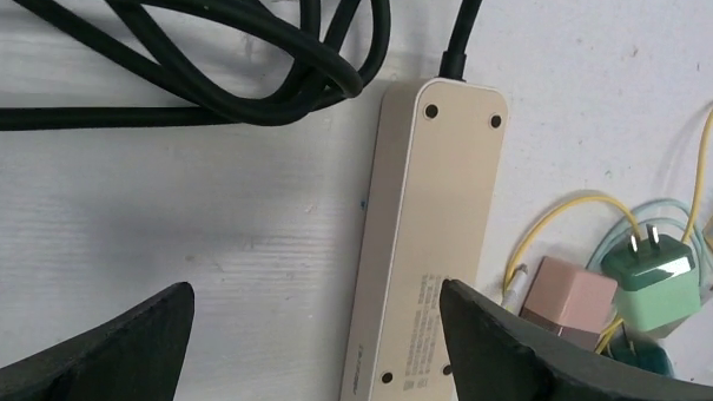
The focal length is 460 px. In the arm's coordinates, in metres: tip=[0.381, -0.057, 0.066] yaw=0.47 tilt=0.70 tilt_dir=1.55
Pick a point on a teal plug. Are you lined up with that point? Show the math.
Teal plug: at (657, 271)
Where the gripper would land if it went straight down: (276, 239)
Error right in the image ~ 0.210 m
Error up in the image ~ -0.034 m
Image right, in the arm's axes = (cos(yaw), sin(yaw)) = (cos(0.47), sin(0.47)) = (0.892, 0.453)
Image up, in the arm's axes = (-sin(yaw), cos(yaw)) = (-0.453, 0.892)
Move = error right * image right + error up * image up = 0.210 * (0.892, 0.453) + (-0.034) * (-0.453, 0.892) = (0.203, 0.065) m
Target = tip + move = (0.381, -0.057) + (0.203, 0.065) = (0.584, 0.008) m
Distance to move = sqrt(0.203**2 + 0.065**2) = 0.213 m
Lined up (within 0.02 m)? 0.213 >= 0.02, so no
